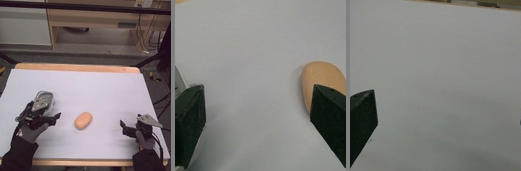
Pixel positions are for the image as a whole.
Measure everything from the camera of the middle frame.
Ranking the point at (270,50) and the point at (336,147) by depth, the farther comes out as the point at (270,50).
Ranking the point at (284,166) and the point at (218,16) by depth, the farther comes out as the point at (218,16).
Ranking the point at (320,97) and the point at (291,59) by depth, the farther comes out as the point at (291,59).
